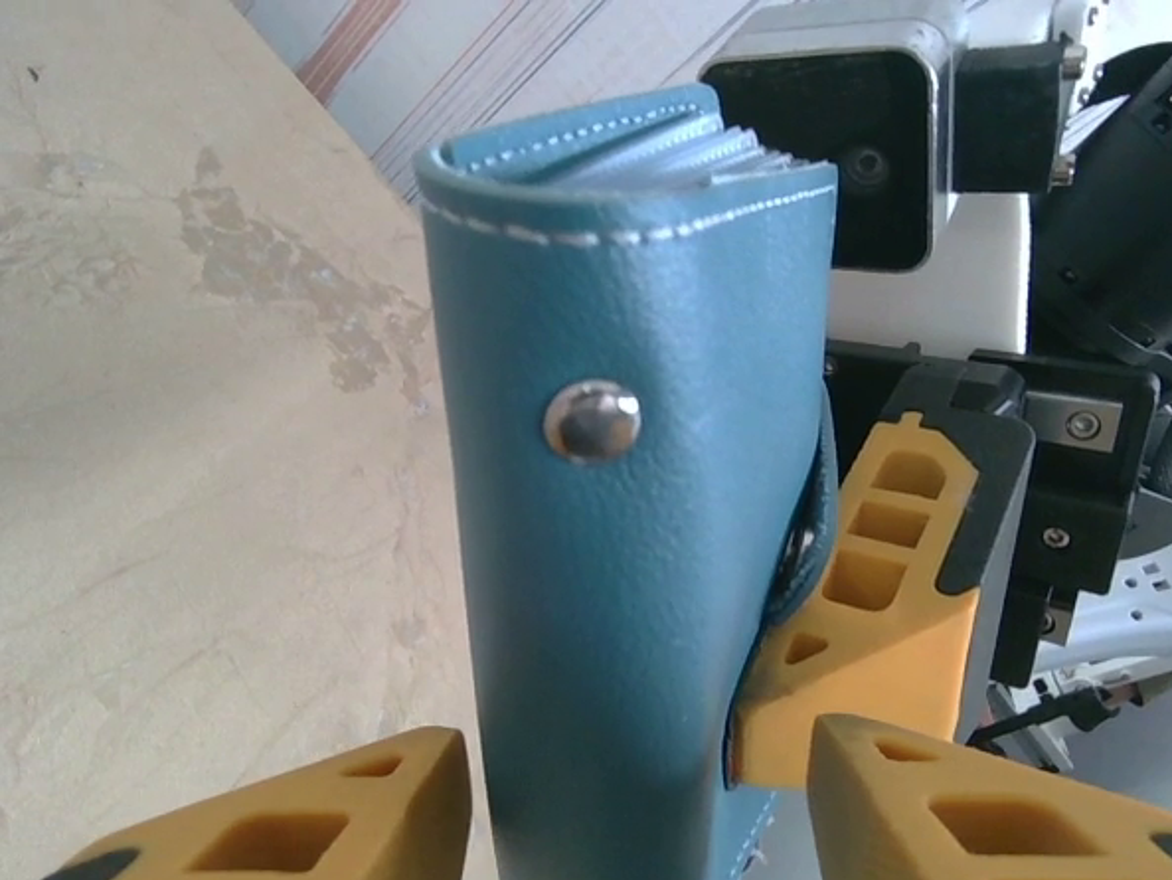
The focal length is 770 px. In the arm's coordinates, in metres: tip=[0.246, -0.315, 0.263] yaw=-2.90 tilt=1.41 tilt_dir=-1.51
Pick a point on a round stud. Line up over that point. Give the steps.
Round stud: at (595, 414)
Going straight down, the gripper lands: below the image
Error right in the image ≈ -0.038 m
Error up in the image ≈ 0.002 m
Image right, in the arm's axes = (cos(yaw), sin(yaw)) = (cos(-2.90), sin(-2.90)) = (-0.971, -0.239)
Image up, in the arm's axes = (-sin(yaw), cos(yaw)) = (0.239, -0.971)
Move = error right * image right + error up * image up = -0.038 * (-0.971, -0.239) + 0.002 * (0.239, -0.971) = (0.037, 0.007) m
Target = tip + move = (0.246, -0.315) + (0.037, 0.007) = (0.283, -0.308) m
Distance to move = sqrt(0.037^2 + 0.007^2) = 0.038 m
Lined up to begin with (within 0.02 m)? 0.038 >= 0.02, so no
